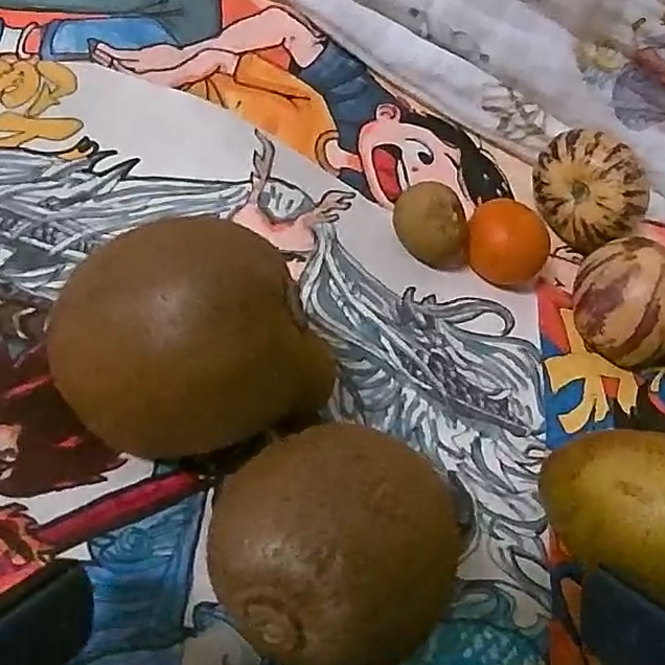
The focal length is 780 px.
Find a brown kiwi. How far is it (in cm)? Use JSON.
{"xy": [181, 345], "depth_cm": 16.7}
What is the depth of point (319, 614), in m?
0.15
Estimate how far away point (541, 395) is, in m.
0.27
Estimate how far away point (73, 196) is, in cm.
23.0
